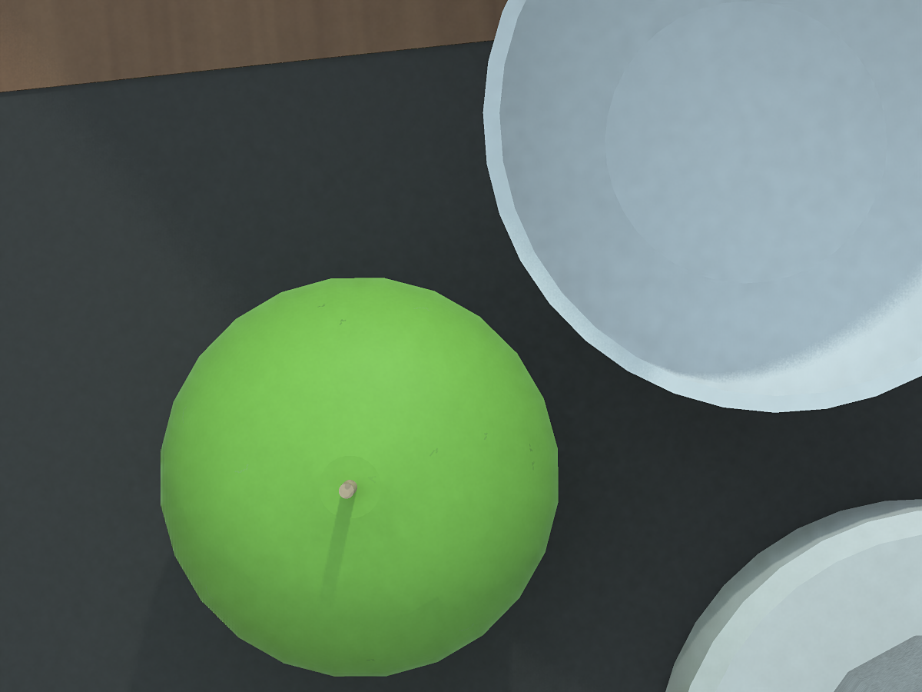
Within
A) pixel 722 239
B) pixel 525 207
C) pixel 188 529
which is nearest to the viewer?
pixel 188 529

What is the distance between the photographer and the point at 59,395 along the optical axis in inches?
15.50

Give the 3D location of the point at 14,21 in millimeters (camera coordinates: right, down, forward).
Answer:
(-92, -67, 394)

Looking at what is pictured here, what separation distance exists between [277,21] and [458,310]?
83 millimetres

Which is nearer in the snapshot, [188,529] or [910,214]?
[188,529]

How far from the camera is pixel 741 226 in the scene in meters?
0.389

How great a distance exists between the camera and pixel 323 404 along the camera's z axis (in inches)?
12.88

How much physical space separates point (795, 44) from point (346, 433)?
13.2cm

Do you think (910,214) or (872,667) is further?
(910,214)

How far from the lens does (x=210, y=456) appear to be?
1.093ft

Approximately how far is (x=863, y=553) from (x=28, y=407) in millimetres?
170

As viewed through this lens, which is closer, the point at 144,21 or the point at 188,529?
the point at 188,529

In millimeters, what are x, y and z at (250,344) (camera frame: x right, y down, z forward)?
(-37, 0, 339)

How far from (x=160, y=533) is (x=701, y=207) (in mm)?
129

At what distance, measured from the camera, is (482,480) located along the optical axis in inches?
13.03

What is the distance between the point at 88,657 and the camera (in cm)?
39.3

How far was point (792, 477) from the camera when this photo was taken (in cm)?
39.4

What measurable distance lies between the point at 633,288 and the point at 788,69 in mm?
56

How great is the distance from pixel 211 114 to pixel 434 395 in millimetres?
97

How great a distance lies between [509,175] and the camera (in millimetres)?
354

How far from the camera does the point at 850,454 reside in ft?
1.291

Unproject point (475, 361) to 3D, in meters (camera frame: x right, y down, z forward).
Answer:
(0.003, 0.003, 0.338)

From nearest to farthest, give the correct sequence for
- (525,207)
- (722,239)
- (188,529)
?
(188,529) < (525,207) < (722,239)
